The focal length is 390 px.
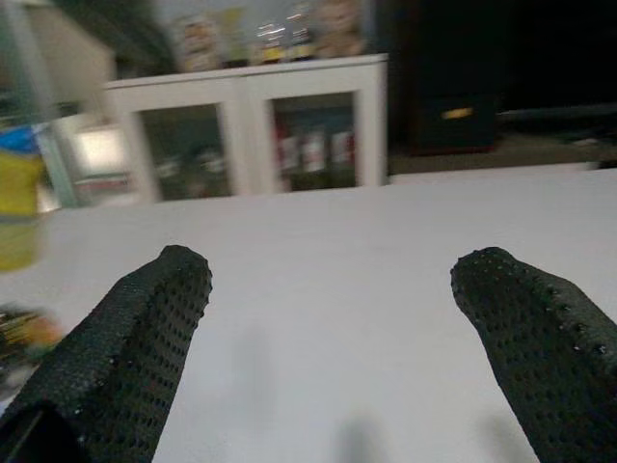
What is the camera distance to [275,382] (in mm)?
252

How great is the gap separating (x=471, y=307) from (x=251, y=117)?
0.948 m

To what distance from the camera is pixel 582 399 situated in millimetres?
63

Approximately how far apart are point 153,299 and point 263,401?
7.51 inches

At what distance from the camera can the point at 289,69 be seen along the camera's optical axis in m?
0.930

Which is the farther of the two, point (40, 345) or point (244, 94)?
point (244, 94)

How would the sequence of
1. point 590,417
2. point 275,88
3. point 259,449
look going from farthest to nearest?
point 275,88 > point 259,449 > point 590,417

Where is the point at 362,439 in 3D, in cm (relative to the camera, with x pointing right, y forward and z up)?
(3.0, 21.0, -11.4)

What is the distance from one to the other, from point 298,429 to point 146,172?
3.155ft

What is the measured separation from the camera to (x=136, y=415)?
67 millimetres

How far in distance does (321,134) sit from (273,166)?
150mm

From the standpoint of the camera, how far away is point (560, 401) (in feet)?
0.224

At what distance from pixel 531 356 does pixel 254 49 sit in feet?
3.880

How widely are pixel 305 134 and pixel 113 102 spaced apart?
18.93 inches

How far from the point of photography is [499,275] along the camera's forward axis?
0.087 meters

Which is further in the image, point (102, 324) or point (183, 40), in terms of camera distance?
point (183, 40)

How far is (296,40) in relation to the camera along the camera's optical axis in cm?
111.1

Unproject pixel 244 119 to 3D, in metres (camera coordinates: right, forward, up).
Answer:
(-0.160, 0.982, 0.274)

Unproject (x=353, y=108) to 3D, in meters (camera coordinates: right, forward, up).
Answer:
(0.112, 0.960, 0.294)

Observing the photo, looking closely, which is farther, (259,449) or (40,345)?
(40,345)

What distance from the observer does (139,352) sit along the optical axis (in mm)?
68

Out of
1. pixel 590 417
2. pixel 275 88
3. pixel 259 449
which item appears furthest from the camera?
pixel 275 88

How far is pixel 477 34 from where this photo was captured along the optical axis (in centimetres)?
87.3
